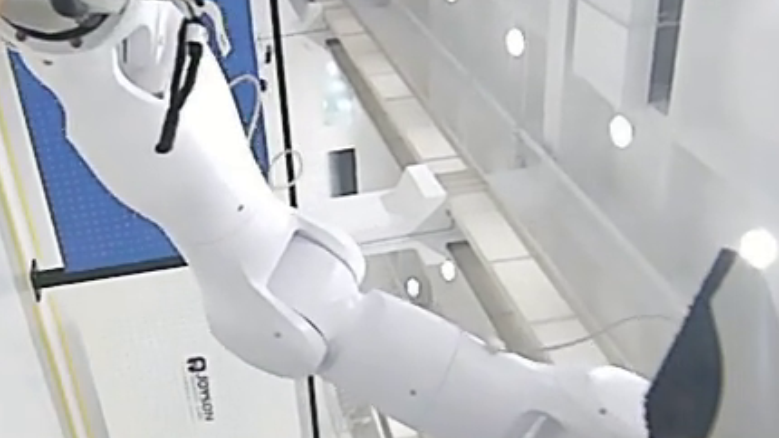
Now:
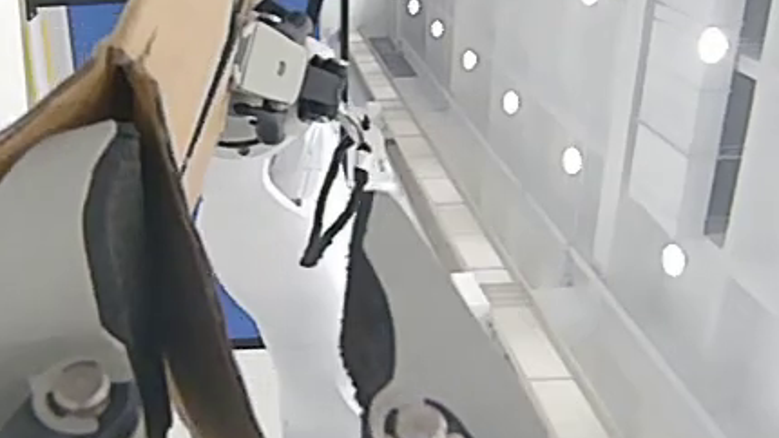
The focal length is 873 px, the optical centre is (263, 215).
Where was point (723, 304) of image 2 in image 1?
[671, 170]
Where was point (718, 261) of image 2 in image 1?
[663, 128]
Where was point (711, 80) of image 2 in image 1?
out of view
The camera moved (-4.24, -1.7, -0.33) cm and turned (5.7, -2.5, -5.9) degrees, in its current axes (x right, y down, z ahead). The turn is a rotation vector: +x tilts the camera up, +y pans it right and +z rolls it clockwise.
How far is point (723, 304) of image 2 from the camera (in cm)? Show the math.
Match in image 1: (671, 170)
Lens distortion: small
Corrected for the turn = (671, 170) rotated by (-5.7, 2.5, 5.9) degrees = (717, 302)
Shift in x = 717 - 723 = -6 px, too small to triangulate
Depth ~ 482.2 cm
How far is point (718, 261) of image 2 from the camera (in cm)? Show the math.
Match in image 1: (663, 128)
Lens distortion: small
Corrected for the turn = (663, 128) rotated by (-5.7, 2.5, 5.9) degrees = (711, 258)
Shift in x = 711 - 718 = -7 px, too small to triangulate
Depth ~ 485.8 cm
